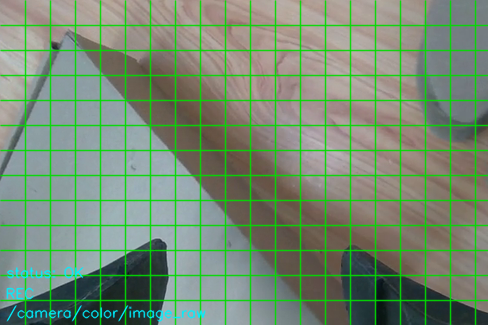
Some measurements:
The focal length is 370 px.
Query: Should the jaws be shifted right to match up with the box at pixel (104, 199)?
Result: nope
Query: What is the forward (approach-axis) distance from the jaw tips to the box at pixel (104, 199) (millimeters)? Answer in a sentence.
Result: The fingertips would come level with the box at pixel (104, 199) after a forward move of 50 mm.
